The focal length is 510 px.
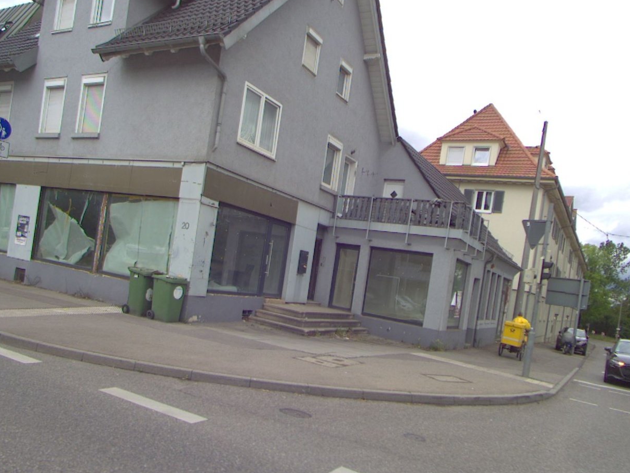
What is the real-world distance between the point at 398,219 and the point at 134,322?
8801 mm

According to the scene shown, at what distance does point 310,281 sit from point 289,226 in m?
4.07

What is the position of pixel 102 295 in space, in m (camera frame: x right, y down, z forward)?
(-5.54, 1.48, 13.18)

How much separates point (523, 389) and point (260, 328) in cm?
618

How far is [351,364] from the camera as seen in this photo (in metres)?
8.98

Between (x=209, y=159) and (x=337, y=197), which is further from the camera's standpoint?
(x=337, y=197)

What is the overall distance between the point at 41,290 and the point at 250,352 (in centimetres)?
839

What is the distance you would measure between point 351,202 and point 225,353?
32.1 feet

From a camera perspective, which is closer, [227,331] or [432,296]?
[227,331]

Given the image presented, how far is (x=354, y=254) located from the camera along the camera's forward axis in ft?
56.3

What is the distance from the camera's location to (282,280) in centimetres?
1523

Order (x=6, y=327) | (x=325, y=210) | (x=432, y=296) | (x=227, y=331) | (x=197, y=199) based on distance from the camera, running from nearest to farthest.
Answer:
(x=6, y=327) → (x=227, y=331) → (x=197, y=199) → (x=432, y=296) → (x=325, y=210)

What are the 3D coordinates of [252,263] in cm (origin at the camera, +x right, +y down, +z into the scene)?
(-198, 84, 1618)

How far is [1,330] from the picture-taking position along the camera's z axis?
7455 mm

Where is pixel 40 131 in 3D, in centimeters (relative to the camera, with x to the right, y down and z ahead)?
(-823, -301, 1550)

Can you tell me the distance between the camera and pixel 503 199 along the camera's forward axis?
3085 centimetres

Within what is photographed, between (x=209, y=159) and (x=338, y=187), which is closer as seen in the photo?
(x=209, y=159)

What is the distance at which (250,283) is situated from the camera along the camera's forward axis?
1605cm

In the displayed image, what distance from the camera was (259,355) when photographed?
843 centimetres

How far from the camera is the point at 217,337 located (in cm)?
980

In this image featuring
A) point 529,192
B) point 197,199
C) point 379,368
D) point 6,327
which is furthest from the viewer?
point 529,192

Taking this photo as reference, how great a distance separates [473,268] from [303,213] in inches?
253

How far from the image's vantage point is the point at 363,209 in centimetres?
1678
